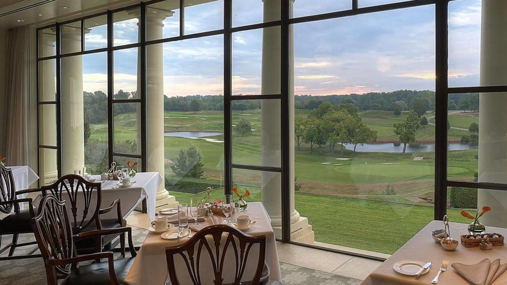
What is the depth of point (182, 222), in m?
3.00
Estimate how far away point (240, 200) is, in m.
3.28
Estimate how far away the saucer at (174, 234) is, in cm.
282.6
